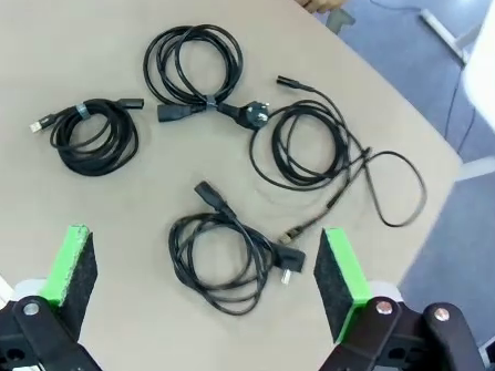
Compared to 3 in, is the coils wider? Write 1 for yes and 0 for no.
1
